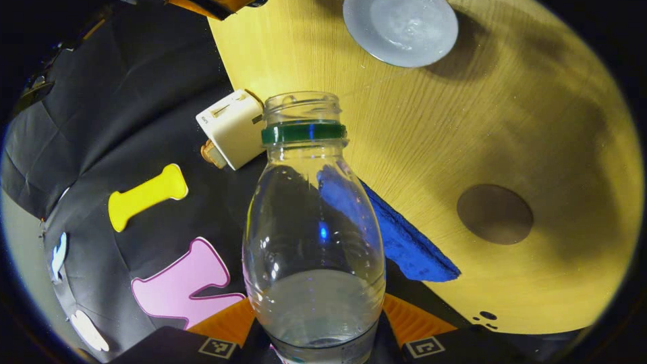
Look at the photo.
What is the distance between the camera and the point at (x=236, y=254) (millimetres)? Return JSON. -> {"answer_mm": 407}
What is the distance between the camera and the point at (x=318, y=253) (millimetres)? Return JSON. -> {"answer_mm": 70}
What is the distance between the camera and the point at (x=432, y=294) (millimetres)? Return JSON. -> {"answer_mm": 392}
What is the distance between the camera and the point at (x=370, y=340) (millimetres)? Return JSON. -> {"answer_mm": 72}
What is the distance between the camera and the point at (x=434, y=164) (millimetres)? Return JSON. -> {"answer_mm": 224}
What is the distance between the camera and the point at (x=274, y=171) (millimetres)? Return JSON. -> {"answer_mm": 79}
